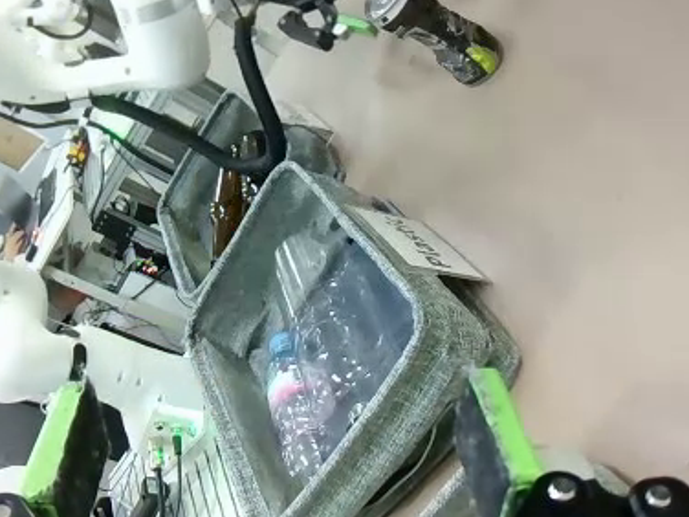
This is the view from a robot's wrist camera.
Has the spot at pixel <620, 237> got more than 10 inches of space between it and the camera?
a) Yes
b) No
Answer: a
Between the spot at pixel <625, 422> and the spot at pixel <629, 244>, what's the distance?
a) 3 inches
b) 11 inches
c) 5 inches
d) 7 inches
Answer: c
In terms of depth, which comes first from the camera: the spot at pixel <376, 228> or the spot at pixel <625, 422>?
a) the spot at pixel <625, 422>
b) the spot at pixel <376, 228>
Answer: a
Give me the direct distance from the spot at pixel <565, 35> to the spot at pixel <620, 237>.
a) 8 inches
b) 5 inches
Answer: a
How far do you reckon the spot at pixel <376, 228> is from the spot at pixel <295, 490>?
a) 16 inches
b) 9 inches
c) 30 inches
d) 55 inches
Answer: b
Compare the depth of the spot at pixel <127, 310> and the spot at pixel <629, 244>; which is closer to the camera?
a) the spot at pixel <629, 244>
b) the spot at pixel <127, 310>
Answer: a
